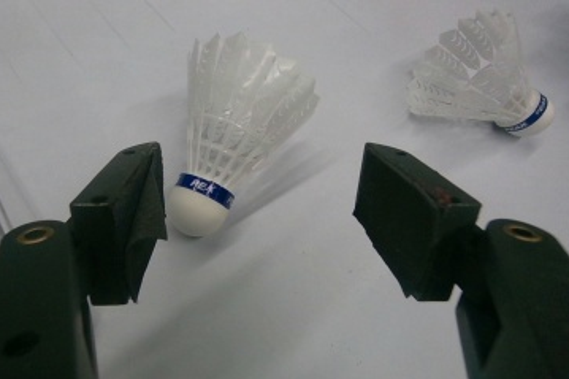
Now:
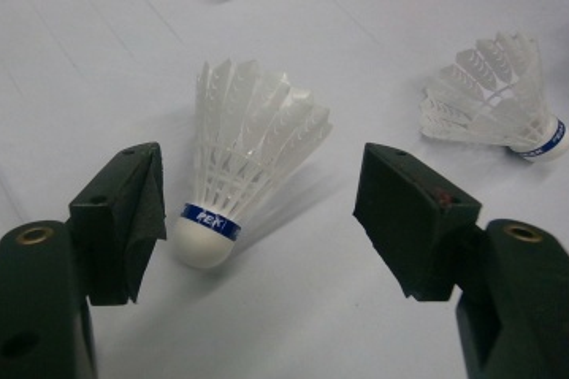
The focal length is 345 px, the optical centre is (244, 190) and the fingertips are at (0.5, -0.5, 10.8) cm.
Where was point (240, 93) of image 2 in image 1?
[229, 64]
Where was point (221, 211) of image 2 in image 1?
[214, 178]
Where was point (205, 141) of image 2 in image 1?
[196, 113]
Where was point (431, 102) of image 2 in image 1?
[418, 83]
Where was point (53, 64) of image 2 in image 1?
[50, 53]
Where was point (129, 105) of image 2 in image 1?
[124, 90]
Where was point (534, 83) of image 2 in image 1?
[515, 58]
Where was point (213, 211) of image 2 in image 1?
[206, 178]
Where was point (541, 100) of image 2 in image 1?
[521, 73]
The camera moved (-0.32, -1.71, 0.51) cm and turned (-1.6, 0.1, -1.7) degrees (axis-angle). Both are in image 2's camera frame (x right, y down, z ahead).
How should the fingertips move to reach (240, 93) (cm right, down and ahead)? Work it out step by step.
Match in image 1: (229, 64)
Lens distortion: small
With the camera's turn undone = (229, 64) rotated by (1.6, -0.1, 1.7) degrees = (232, 53)
Disparity in y = 53 - 93 = -40 px
Pixels from centre = 53 - 190 = -137 px
Depth = (focal length × move down - pixels from centre × move ahead) / disparity = (345 × (-1.71) - (-137) × 0.51) / (-40) = (-589.95 - (-69.87)) / (-40) = -520.08 / (-40) = 13.0 cm
Right of the camera = (x - centre x) × depth / focal length = (240 - 244) × 13.0 / 345 = -0.2 cm
Down from the camera = (y - centre y) × depth / focal length = (93 - 190) × 13.0 / 345 = -3.7 cm
Offset = (right, down, depth) - fingertips = (-0.2, -3.7, 13.0) - (0.5, -0.5, 10.8) = (-0.7, -3.2, 2.2) cm
Between the fingers? no
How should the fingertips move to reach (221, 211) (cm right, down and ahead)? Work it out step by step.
Match in image 1: (214, 178)
Lens distortion: small
With the camera's turn undone = (214, 178) rotated by (1.6, -0.1, 1.7) degrees = (214, 167)
Disparity in y = 167 - 211 = -44 px
Pixels from centre = 167 - 190 = -23 px
Depth = (focal length × move down - pixels from centre × move ahead) / disparity = (345 × (-1.71) - (-23) × 0.51) / (-44) = (-589.95 - (-11.73)) / (-44) = -578.22 / (-44) = 13.1 cm
Right of the camera = (x - centre x) × depth / focal length = (221 - 244) × 13.1 / 345 = -0.9 cm
Down from the camera = (y - centre y) × depth / focal length = (211 - 190) × 13.1 / 345 = 0.8 cm
Offset = (right, down, depth) - fingertips = (-0.9, 0.8, 13.1) - (0.5, -0.5, 10.8) = (-1.4, 1.3, 2.3) cm
Between the fingers? no
